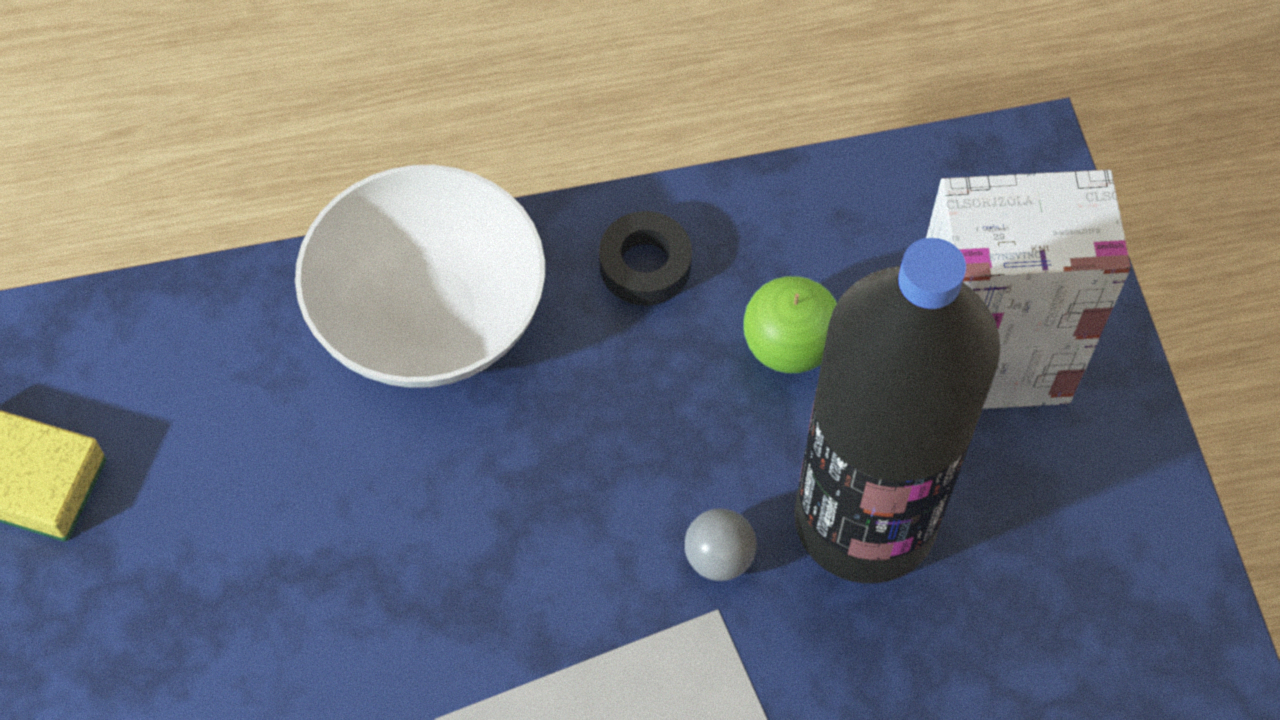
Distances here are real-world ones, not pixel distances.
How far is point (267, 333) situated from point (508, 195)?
0.585ft

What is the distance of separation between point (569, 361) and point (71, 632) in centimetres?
34.4

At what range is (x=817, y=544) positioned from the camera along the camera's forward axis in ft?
3.91

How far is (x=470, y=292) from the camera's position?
1.29 metres

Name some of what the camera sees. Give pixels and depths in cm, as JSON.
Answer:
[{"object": "bottle", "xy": [894, 414], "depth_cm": 100.0}, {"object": "ball", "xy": [720, 544], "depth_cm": 117.4}]

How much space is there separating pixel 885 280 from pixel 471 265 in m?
0.39

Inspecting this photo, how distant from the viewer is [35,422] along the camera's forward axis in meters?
1.22

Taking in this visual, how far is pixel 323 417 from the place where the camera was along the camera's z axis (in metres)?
1.26

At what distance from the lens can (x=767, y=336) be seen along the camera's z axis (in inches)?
48.48

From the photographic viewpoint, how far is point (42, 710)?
117.0 centimetres

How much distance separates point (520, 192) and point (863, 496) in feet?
3.54

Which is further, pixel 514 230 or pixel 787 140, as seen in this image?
pixel 787 140

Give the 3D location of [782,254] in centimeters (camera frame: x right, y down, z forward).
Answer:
(9.3, -6.9, 131.0)

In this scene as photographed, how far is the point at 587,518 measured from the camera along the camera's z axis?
1226 millimetres

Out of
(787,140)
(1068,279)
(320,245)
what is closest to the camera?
(1068,279)

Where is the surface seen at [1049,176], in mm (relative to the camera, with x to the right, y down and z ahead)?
(231, -104, 1133)

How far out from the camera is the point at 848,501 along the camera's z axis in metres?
1.11
